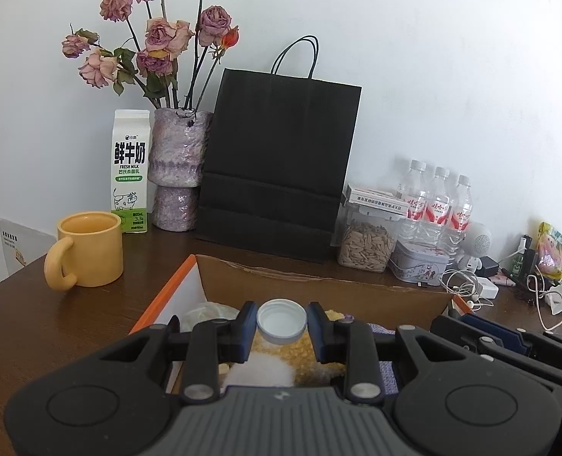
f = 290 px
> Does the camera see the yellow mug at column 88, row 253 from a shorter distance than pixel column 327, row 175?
yes
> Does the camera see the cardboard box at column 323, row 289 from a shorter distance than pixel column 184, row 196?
yes
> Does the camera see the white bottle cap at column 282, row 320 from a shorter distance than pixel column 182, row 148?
yes
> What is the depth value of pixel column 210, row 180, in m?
about 0.506 m
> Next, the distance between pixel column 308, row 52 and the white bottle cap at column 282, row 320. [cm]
about 56.1 cm
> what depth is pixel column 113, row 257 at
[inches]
about 12.9 in
